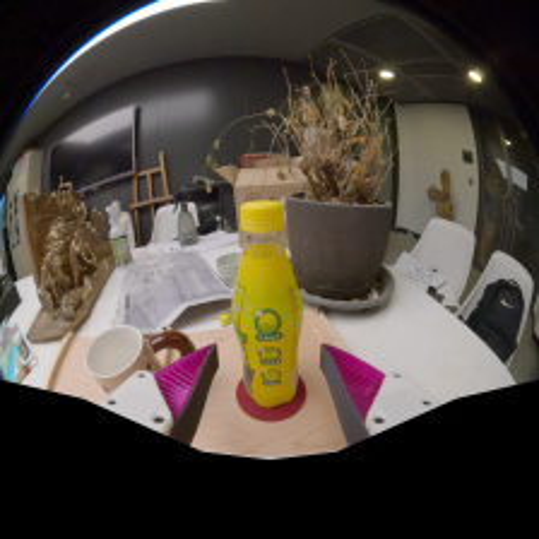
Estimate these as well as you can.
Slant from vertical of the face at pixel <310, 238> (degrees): 4 deg
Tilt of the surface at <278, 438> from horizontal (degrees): 2 deg
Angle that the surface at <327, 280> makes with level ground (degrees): 79 deg
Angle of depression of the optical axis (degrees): 26 deg
